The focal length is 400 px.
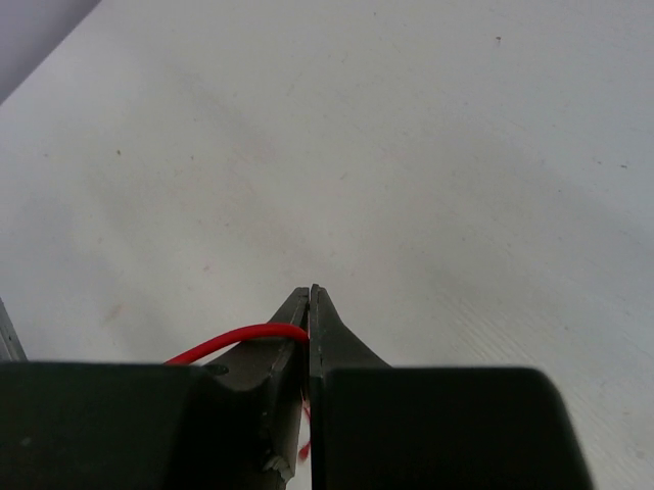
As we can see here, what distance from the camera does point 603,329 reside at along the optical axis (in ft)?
0.849

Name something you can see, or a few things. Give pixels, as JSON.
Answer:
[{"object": "cord", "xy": [245, 333]}]

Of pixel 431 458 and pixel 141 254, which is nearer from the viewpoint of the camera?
pixel 431 458

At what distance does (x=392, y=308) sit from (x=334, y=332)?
0.709 ft

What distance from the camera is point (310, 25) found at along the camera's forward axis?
0.420 metres

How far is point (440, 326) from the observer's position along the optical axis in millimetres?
291

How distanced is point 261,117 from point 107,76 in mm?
251

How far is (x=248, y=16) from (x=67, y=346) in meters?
0.406

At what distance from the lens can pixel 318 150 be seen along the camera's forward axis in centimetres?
37.0

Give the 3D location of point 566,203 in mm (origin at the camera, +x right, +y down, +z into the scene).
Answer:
(174, -35, 289)

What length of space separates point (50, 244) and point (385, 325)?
0.389 m

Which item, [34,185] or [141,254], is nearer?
[141,254]

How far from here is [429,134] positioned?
0.340 m

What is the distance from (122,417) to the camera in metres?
0.030

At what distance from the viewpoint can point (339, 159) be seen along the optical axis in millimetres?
360

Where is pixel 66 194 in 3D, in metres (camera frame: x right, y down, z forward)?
(-0.304, -0.066, 0.462)

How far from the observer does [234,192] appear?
15.20 inches

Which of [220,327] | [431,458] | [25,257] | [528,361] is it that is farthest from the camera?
[25,257]
